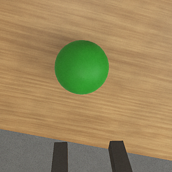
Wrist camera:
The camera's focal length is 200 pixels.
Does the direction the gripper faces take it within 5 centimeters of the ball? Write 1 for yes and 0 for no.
1

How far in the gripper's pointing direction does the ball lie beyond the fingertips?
approx. 10.7 centimeters

